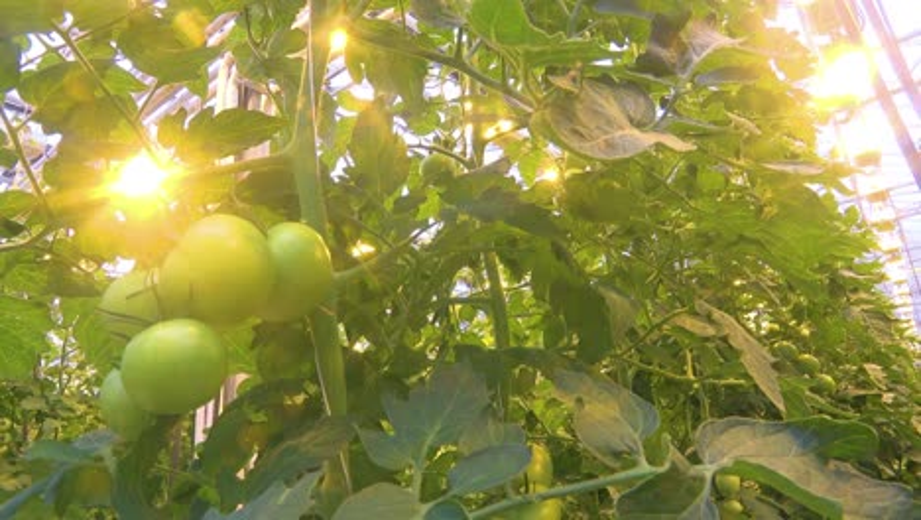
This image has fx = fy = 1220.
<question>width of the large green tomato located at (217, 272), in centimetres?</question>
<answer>I'd say 7.7 centimetres.</answer>
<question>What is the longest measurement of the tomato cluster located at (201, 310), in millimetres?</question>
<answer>That's around 172 millimetres.</answer>
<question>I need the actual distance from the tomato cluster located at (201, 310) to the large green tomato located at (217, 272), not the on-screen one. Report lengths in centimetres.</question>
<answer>Roughly 3.5 centimetres.</answer>
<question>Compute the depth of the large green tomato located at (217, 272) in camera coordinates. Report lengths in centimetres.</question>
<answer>Roughly 76.8 centimetres from the viewpoint.</answer>
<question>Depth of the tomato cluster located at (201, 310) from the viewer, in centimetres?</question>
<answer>78.9 centimetres, roughly.</answer>
